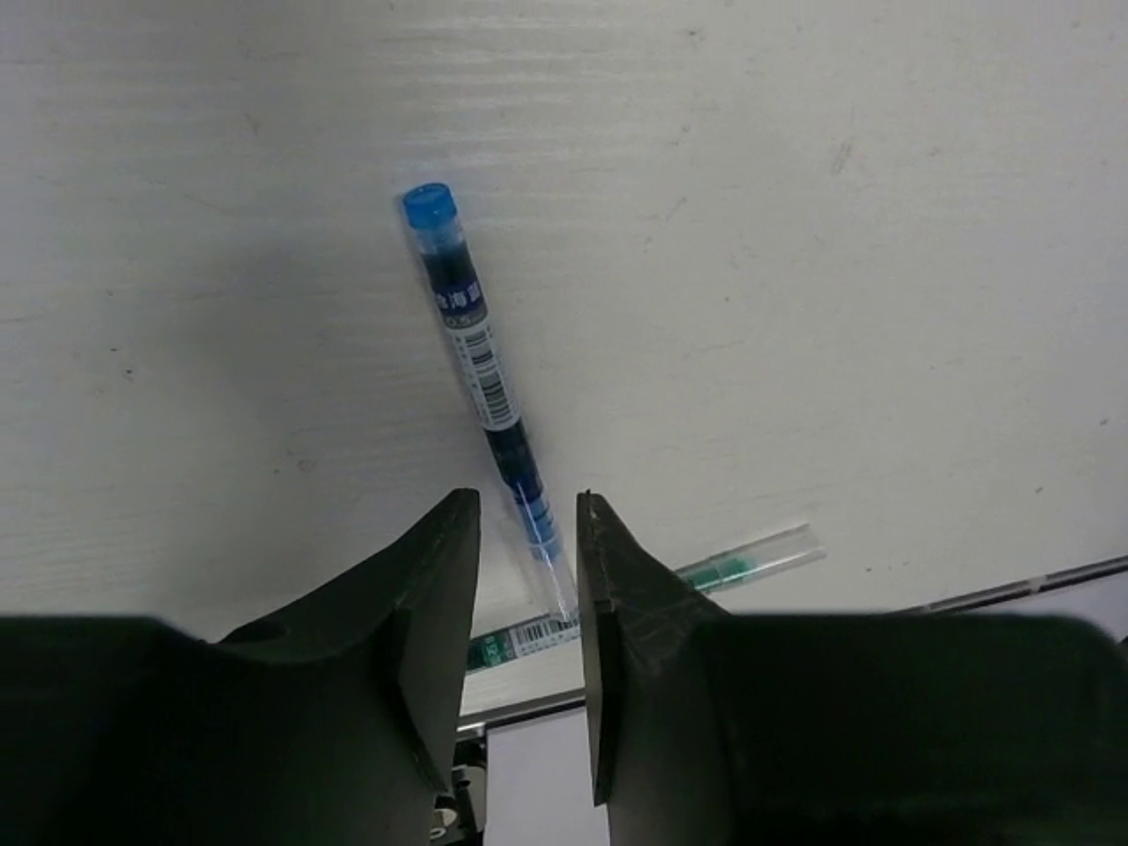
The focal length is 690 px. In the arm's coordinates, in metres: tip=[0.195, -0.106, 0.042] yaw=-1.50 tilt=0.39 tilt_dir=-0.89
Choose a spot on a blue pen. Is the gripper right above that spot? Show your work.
Blue pen: at (476, 353)
Going straight down, the gripper lands at: (497, 442)
Error right in the image ~ -0.003 m
Error up in the image ~ 0.026 m
Image right, in the arm's axes = (cos(yaw), sin(yaw)) = (cos(-1.50), sin(-1.50)) = (0.071, -0.997)
Image up, in the arm's axes = (-sin(yaw), cos(yaw)) = (0.997, 0.071)
Move = error right * image right + error up * image up = -0.003 * (0.071, -0.997) + 0.026 * (0.997, 0.071) = (0.026, 0.005) m
Goal = tip + move = (0.195, -0.106) + (0.026, 0.005) = (0.221, -0.101) m
Distance to move = sqrt(0.026**2 + 0.005**2) = 0.026 m
Lined up (within 0.02 m)? 0.026 >= 0.02, so no
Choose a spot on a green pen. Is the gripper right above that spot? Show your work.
Green pen: at (732, 568)
Going straight down, the gripper lands at: (497, 442)
Error right in the image ~ 0.080 m
Error up in the image ~ -0.080 m
Image right, in the arm's axes = (cos(yaw), sin(yaw)) = (cos(-1.50), sin(-1.50)) = (0.071, -0.997)
Image up, in the arm's axes = (-sin(yaw), cos(yaw)) = (0.997, 0.071)
Move = error right * image right + error up * image up = 0.080 * (0.071, -0.997) + (-0.080) * (0.997, 0.071) = (-0.074, -0.085) m
Goal = tip + move = (0.195, -0.106) + (-0.074, -0.085) = (0.121, -0.191) m
Distance to move = sqrt((-0.074)**2 + (-0.085)**2) = 0.113 m
Lined up (within 0.02 m)? 0.113 >= 0.02, so no
